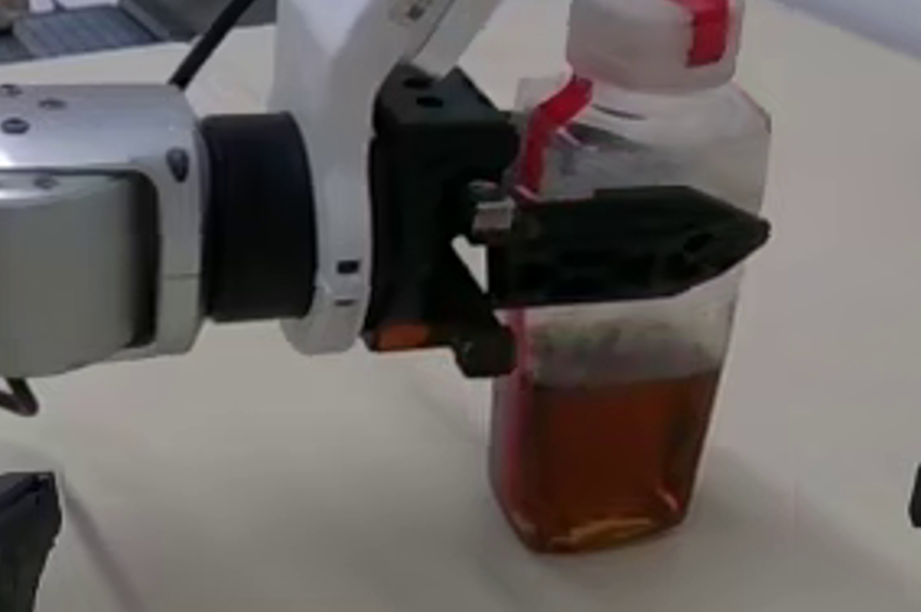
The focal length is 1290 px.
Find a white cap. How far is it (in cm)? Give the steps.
Position in the image: (649, 30)
Edge pixels: (569, 17), (741, 36)
Span in pixels = √((741 - 569)² + (36 - 17)²) = 173 px
Actual span ≈ 4.3 cm
Depth = focal length · actual span / span in pixels = 1290 · 4.3 / 173 = 32.1 cm
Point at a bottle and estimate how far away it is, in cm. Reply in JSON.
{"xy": [606, 405], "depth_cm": 35.0}
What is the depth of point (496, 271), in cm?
31.2
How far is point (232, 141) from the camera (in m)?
0.286
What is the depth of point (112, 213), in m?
0.270
